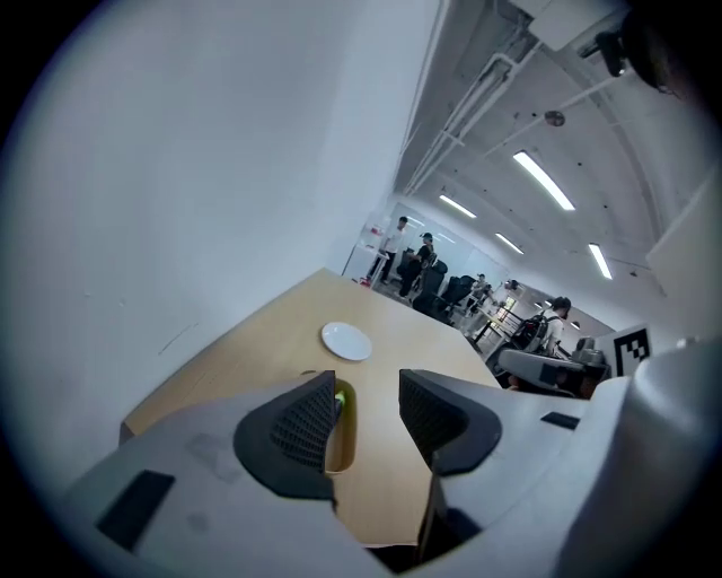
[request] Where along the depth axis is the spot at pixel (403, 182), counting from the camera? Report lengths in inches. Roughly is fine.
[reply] 172 in or so.
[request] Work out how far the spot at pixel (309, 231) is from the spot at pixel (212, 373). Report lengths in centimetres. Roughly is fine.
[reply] Best guess: 47 cm.
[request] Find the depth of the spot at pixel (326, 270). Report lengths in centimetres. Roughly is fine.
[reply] Roughly 96 cm.
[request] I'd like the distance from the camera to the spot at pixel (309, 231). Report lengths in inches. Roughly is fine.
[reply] 21 in or so.
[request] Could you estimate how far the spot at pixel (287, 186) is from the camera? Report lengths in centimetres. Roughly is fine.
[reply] About 30 cm from the camera.
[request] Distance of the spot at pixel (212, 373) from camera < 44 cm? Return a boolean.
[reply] True
